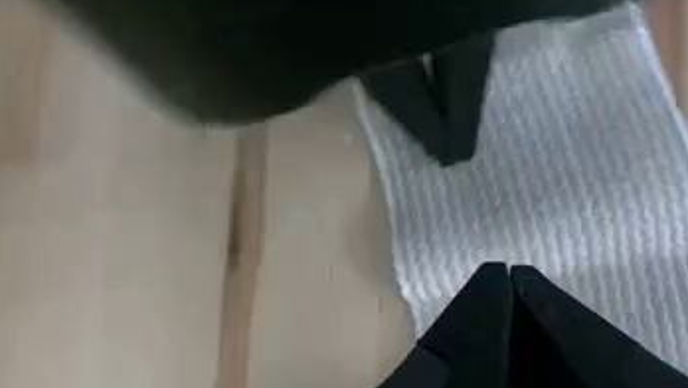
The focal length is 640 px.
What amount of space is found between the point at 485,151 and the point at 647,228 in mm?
44

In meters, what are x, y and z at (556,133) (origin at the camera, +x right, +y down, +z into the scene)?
(0.052, -0.015, 0.151)

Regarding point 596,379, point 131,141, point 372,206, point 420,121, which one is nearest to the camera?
point 596,379

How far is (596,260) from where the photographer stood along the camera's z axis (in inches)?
5.82

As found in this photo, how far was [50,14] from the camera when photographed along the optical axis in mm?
202

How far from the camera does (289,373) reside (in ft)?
0.561

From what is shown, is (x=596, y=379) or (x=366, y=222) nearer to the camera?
(x=596, y=379)

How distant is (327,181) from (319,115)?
1.8cm

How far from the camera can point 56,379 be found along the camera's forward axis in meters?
0.192

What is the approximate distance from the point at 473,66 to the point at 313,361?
0.283ft

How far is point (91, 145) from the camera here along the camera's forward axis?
195mm

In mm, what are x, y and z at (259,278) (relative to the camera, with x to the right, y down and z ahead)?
(-21, 22, 176)

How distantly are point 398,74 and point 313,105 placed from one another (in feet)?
0.153

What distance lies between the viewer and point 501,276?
99 mm

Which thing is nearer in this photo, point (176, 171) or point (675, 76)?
point (675, 76)

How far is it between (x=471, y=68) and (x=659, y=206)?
0.057 metres

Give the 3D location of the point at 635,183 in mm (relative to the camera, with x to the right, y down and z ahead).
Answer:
(70, -3, 144)

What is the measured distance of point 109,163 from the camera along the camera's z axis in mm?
192

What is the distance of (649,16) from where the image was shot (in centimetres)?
14.9

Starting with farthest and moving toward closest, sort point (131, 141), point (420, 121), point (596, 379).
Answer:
1. point (131, 141)
2. point (420, 121)
3. point (596, 379)

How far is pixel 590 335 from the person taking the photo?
7.4 centimetres

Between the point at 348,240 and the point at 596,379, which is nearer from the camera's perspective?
the point at 596,379
